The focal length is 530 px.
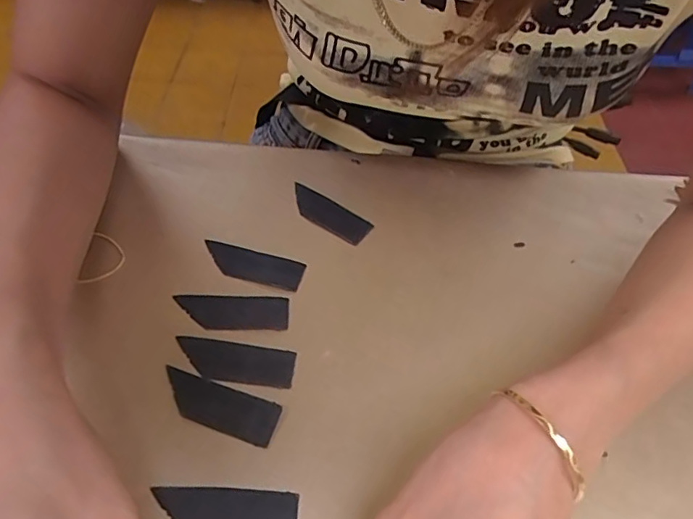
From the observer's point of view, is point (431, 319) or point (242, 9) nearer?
point (431, 319)

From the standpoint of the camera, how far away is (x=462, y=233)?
356mm

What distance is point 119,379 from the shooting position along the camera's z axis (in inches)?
10.83

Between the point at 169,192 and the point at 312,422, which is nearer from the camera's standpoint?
the point at 312,422

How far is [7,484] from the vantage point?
0.168 meters

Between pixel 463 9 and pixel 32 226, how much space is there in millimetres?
224

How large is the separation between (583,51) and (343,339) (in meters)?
0.194

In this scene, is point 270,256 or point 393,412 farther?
point 270,256

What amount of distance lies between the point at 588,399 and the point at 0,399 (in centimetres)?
21.5

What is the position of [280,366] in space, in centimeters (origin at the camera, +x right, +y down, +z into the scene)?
(-3.6, 5.8, 28.5)

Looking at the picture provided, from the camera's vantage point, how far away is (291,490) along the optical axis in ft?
0.813

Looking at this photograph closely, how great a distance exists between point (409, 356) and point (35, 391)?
18.4cm

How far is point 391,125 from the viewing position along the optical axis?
409mm

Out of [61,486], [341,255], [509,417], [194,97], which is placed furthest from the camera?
[194,97]

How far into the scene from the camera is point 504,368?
293 millimetres

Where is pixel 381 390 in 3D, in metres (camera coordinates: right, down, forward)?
(0.019, 0.070, 0.284)

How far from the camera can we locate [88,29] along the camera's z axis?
296 mm

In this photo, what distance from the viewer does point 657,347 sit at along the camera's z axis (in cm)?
23.1

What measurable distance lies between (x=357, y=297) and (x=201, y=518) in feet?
0.470

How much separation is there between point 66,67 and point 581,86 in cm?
28.8

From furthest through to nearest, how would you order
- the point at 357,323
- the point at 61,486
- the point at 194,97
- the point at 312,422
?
the point at 194,97 → the point at 357,323 → the point at 312,422 → the point at 61,486

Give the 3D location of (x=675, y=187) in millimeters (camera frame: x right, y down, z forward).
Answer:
(247, -54, 397)

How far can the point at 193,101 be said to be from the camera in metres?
1.490
